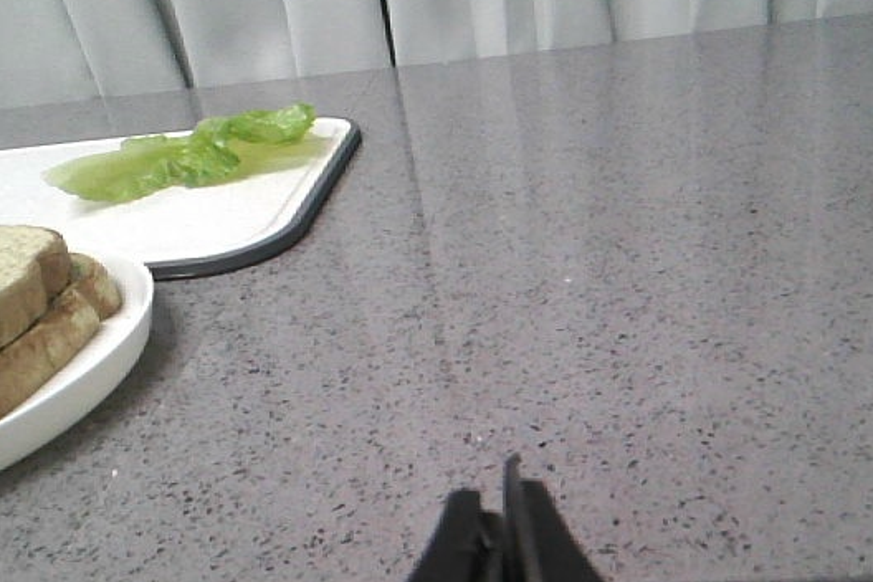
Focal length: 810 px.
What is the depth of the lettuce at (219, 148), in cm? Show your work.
Real span ≈ 14.7 cm
Endpoints: (62, 189), (312, 124)
Span in pixels = √((312 - 62)² + (189 - 124)²) = 258 px
Distance from the camera = focal length · real span / span in pixels = 810 · 14.7 / 258 = 46.2 cm
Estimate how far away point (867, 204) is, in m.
0.37
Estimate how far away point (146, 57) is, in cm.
76.2
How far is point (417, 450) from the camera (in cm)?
25.1
